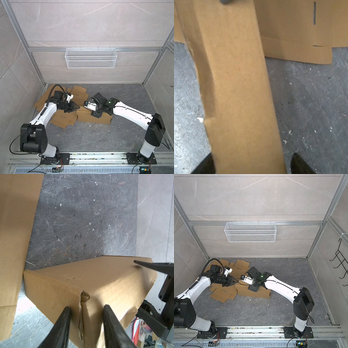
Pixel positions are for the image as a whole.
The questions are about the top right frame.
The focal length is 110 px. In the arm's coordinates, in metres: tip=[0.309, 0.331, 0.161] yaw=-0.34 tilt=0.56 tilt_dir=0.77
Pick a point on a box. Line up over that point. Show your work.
Box: at (239, 98)
Spot straight below the gripper: (233, 121)
Offset right in the picture ~ -0.014 m, after correcting for the viewing angle (in raw pixels, the point is right of the landing spot)
Offset up in the picture ~ 0.047 m
Picture right, in the arm's axes = (cos(yaw), sin(yaw)) = (cos(-0.34), sin(-0.34)) = (0.943, -0.333)
Picture up, in the arm's axes = (-sin(yaw), cos(yaw)) = (0.333, 0.943)
Move = offset right * picture right + offset up * picture up = -0.014 * (0.943, -0.333) + 0.047 * (0.333, 0.943) = (0.002, 0.049) m
New position = tip + move = (0.309, 0.331) + (0.002, 0.049) = (0.311, 0.380) m
Distance to move = sqrt(0.002**2 + 0.049**2) = 0.049 m
Lined up to begin with (within 0.02 m)? 0.049 >= 0.02, so no
